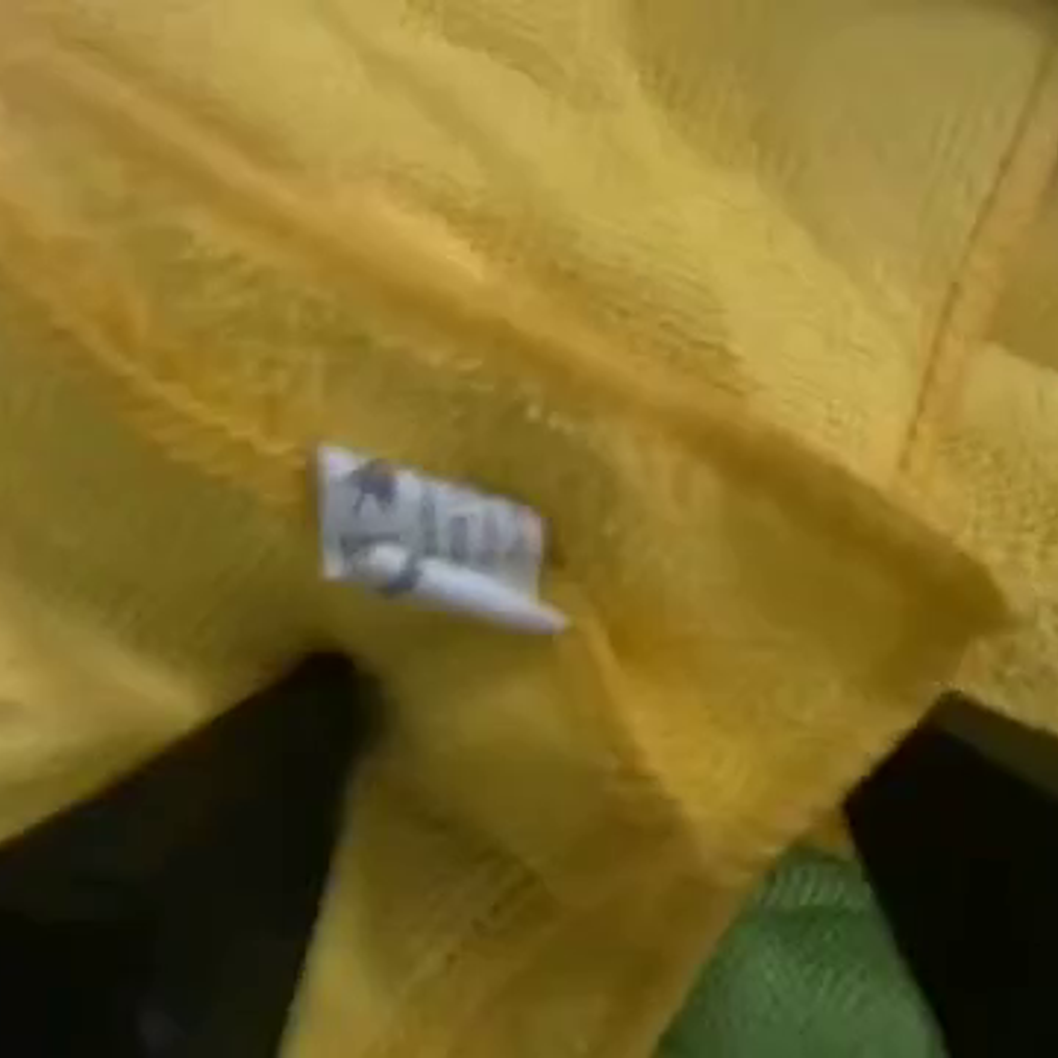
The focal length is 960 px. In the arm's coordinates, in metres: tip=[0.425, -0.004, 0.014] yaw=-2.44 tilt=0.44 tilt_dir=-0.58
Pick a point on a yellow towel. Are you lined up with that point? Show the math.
Yellow towel: at (621, 254)
Spot straight below the gripper: (599, 696)
Gap right in the picture ≈ 0.003 m
Gap up in the picture ≈ 0.047 m
Picture right, in the arm's axes = (cos(yaw), sin(yaw)) = (cos(-2.44), sin(-2.44)) = (-0.764, -0.645)
Picture up, in the arm's axes = (-sin(yaw), cos(yaw)) = (0.645, -0.764)
Move = gap right × picture right + gap up × picture up = 0.003 × (-0.764, -0.645) + 0.047 × (0.645, -0.764) = (0.028, -0.038) m
New position = tip + move = (0.425, -0.004) + (0.028, -0.038) = (0.453, -0.042) m
Distance to move = √(0.028² + (-0.038)²) = 0.047 m
Lined up (within 0.02 m)? 0.047 ≥ 0.02, so no
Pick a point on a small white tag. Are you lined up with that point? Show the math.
Small white tag: at (430, 542)
Spot straight below the gripper: (599, 696)
Gap right in the picture ≈ -0.016 m
Gap up in the picture ≈ 0.016 m
Picture right, in the arm's axes = (cos(yaw), sin(yaw)) = (cos(-2.44), sin(-2.44)) = (-0.764, -0.645)
Picture up, in the arm's axes = (-sin(yaw), cos(yaw)) = (0.645, -0.764)
Move = gap right × picture right + gap up × picture up = -0.016 × (-0.764, -0.645) + 0.016 × (0.645, -0.764) = (0.023, -0.002) m
New position = tip + move = (0.425, -0.004) + (0.023, -0.002) = (0.448, -0.006) m
Distance to move = √(0.023² + (-0.002)²) = 0.023 m
Lined up (within 0.02 m)? 0.023 ≥ 0.02, so no
